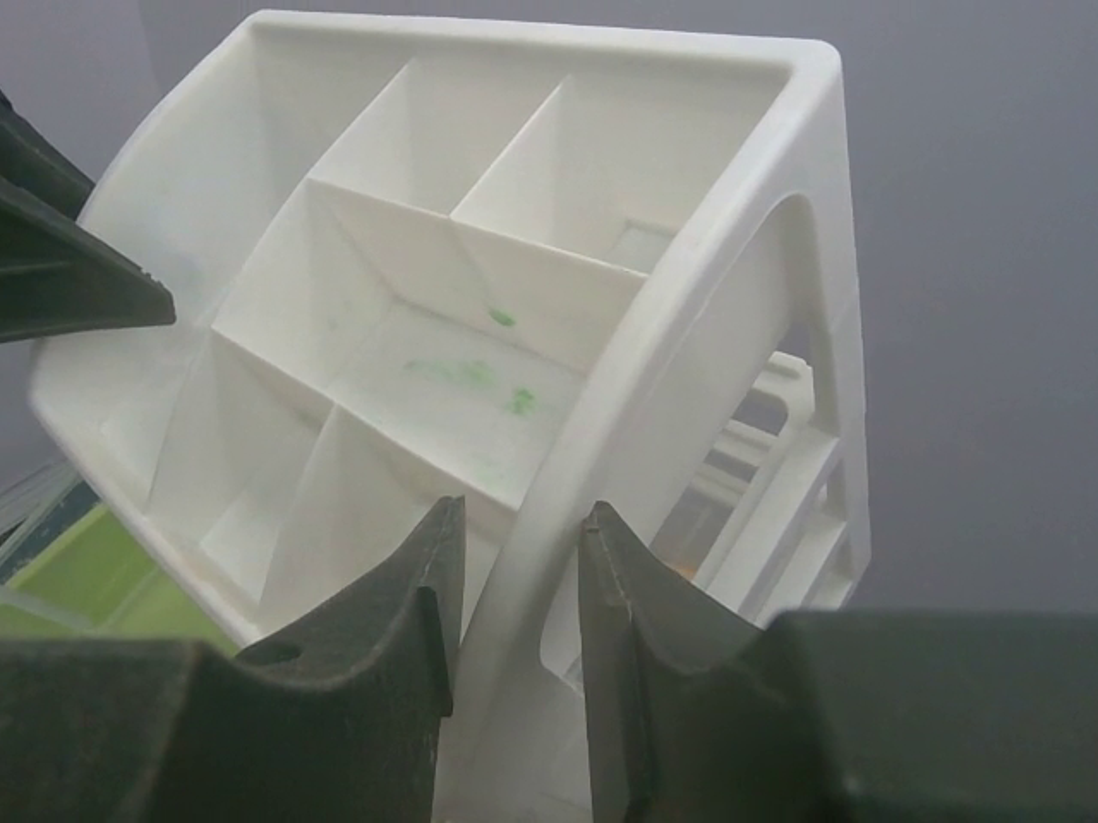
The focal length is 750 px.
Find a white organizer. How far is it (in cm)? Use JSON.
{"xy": [488, 227], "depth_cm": 22.1}
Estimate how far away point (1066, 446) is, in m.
0.551
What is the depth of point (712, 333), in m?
0.168
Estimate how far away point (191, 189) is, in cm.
28.1
